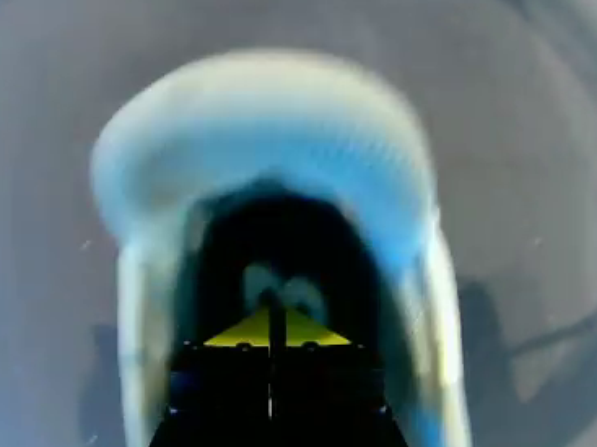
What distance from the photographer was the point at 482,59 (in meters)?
0.171

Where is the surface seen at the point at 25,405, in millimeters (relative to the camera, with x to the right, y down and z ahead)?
(-151, 113, 130)

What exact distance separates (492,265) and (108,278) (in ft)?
0.620

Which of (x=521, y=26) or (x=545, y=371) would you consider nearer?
(x=545, y=371)

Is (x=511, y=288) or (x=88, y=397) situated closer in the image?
(x=88, y=397)

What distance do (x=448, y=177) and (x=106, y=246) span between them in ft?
0.554

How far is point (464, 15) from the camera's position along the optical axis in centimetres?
17.4

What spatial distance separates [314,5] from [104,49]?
0.400 ft

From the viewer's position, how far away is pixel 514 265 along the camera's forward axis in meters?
0.160

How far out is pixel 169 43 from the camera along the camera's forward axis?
154 mm

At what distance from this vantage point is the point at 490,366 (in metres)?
0.154

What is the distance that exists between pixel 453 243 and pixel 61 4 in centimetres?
27.6

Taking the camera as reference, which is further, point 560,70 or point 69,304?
point 560,70

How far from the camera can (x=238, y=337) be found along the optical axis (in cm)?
8.7

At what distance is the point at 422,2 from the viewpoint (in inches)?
6.73

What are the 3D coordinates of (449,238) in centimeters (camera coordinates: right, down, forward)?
(7.4, 0.9, 15.8)

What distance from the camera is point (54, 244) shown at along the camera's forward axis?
0.140 m
